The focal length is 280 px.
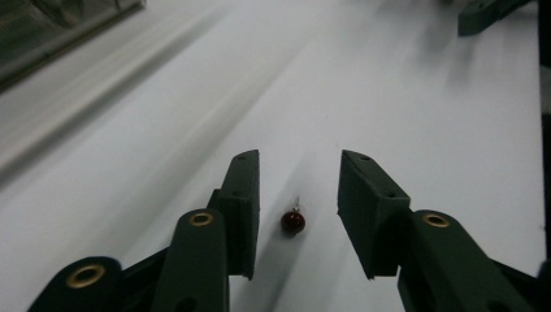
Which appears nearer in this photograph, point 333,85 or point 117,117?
point 117,117

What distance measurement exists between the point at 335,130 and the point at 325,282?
0.287ft

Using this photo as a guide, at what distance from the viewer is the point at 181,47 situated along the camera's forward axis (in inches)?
7.86

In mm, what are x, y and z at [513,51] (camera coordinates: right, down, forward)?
(207, -91, 243)

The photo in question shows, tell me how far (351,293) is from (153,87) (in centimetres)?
15.9

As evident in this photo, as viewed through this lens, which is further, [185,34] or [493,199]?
[185,34]

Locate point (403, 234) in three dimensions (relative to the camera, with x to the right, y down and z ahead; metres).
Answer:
(0.033, 0.020, 0.073)

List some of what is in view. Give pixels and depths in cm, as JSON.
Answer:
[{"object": "little red bulb", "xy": [293, 221], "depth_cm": 13.0}]

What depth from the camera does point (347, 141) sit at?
0.169 m

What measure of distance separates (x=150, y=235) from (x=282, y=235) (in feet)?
0.199

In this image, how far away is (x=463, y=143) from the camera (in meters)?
0.178

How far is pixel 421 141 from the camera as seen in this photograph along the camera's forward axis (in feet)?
0.576

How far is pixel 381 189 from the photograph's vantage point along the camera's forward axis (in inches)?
2.95

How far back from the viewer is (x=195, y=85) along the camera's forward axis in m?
0.181

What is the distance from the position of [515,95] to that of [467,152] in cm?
8.3

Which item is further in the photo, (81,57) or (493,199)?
(81,57)

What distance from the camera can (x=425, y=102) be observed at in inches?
7.70

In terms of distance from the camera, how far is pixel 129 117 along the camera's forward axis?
0.162 m
